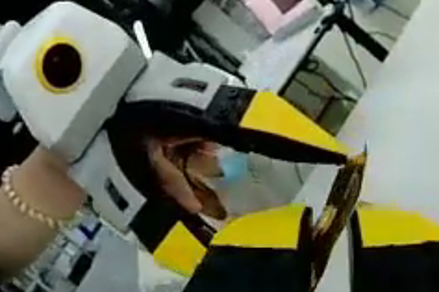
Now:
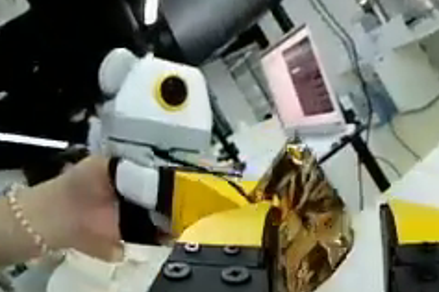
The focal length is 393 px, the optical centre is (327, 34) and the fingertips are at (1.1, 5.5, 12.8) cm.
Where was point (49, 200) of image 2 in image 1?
[34, 178]
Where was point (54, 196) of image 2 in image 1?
[37, 175]
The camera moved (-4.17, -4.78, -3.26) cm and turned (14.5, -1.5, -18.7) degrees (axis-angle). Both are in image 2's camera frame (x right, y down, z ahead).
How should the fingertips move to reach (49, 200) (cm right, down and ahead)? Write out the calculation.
Match in image 1: (34, 178)
Lens distortion: too large to triangulate
Depth by eye ≈ 23.4 cm
Right of the camera ≈ -22.1 cm
Down from the camera ≈ 13.3 cm
From the fingertips = (right, down, depth) - fingertips = (-22.1, 13.3, 23.4) - (1.1, 5.5, 12.8) = (-23.2, 7.8, 10.6) cm
Between the fingers? no
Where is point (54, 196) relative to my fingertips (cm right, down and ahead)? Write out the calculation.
Match in image 1: (37, 175)
Lens distortion: too large to triangulate
Depth by eye ≈ 23.8 cm
Right of the camera ≈ -21.7 cm
Down from the camera ≈ 13.0 cm
From the fingertips = (right, down, depth) - fingertips = (-21.7, 13.0, 23.8) - (1.1, 5.5, 12.8) = (-22.8, 7.5, 11.0) cm
Between the fingers? no
